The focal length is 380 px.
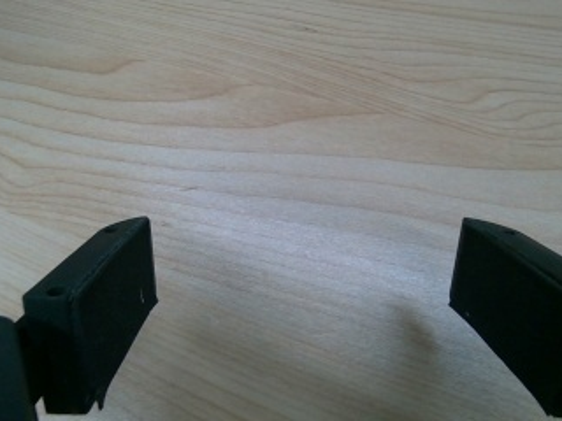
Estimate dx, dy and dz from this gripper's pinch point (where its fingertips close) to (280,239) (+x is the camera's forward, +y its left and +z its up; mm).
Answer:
(16, 6, -3)

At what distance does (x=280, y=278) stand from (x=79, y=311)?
69mm

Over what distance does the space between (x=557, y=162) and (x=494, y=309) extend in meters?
0.09

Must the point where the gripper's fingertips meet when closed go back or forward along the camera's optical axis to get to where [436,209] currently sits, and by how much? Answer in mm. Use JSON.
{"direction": "forward", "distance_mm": 20}

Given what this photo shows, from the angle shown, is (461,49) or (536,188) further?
(461,49)

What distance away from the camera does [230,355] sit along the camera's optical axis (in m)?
0.11

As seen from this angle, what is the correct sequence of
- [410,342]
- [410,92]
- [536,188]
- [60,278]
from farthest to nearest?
[410,92]
[536,188]
[410,342]
[60,278]

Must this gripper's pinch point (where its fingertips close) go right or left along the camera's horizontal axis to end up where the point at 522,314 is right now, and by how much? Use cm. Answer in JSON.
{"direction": "right", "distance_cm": 4.0}

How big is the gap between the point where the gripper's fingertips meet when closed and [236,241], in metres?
0.03

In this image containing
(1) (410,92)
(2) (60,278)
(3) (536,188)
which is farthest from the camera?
(1) (410,92)

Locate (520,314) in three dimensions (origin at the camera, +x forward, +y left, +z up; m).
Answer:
(0.074, -0.046, -0.020)

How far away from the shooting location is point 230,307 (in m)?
0.12

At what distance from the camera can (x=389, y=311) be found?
4.58 inches

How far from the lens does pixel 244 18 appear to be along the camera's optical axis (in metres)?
0.18

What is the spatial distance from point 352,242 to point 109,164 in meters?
0.10

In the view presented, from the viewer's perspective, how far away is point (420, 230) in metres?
0.13

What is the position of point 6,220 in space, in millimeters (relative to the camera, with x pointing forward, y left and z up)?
(133, 99, -3)

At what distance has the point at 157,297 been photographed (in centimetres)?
11.6

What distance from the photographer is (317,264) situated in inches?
4.87

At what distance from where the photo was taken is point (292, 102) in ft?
0.51

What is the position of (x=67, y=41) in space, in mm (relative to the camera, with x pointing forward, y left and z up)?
(178, 102, 81)

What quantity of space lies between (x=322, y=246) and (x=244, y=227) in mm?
27

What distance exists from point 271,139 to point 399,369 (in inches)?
3.55

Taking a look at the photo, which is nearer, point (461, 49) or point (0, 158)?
point (0, 158)

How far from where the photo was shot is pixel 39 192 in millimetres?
138

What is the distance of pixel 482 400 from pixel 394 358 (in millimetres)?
25

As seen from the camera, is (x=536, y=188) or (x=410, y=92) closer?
(x=536, y=188)
